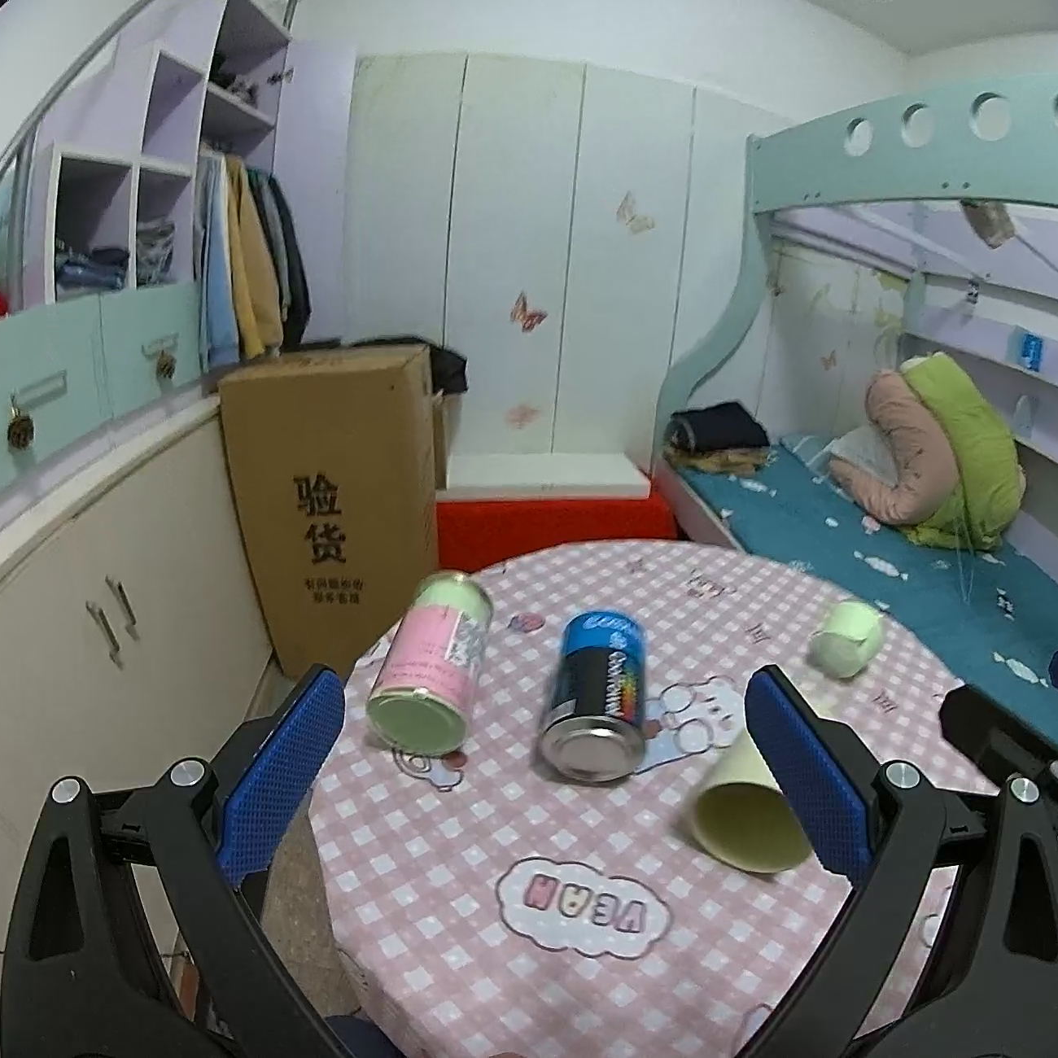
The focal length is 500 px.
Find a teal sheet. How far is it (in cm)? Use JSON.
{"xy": [815, 531], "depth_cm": 126.5}
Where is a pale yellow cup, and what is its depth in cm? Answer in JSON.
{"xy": [742, 820], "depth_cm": 25.2}
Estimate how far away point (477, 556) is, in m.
1.506
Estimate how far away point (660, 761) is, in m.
0.318
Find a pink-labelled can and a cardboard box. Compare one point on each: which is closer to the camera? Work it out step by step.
Pink-labelled can: pixel (421, 699), depth ~ 28.6 cm
Cardboard box: pixel (326, 435), depth ~ 95.5 cm
Compare the depths: 28.6 < 95.5
Closer: pink-labelled can
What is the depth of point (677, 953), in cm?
19.0
